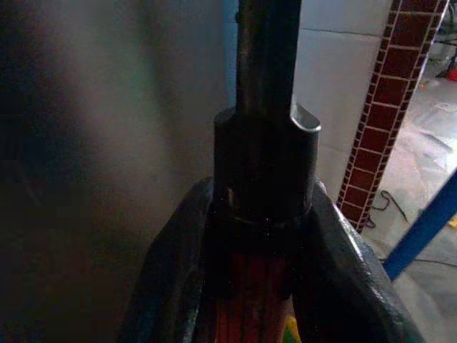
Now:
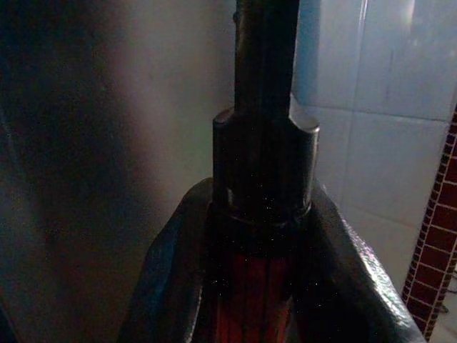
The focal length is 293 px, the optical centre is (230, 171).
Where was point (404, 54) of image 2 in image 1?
out of view
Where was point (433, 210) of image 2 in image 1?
[362, 133]
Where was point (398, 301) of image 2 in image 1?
on the gripper
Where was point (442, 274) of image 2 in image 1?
[367, 193]
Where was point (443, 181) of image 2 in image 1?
[372, 102]
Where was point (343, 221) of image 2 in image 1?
on the gripper
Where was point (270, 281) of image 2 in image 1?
on the gripper
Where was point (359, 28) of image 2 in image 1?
out of view
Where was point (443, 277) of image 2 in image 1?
[368, 196]
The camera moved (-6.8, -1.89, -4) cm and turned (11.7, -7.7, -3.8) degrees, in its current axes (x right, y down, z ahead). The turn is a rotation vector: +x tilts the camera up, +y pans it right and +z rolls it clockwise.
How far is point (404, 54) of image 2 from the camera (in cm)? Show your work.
Same point in image 1: out of view, so can't triangulate
Depth by eye ≈ 55.9 cm
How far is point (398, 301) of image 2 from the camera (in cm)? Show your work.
Same point in image 1: it moves with the camera, so can't triangulate
Depth by eye ≈ 5.8 cm
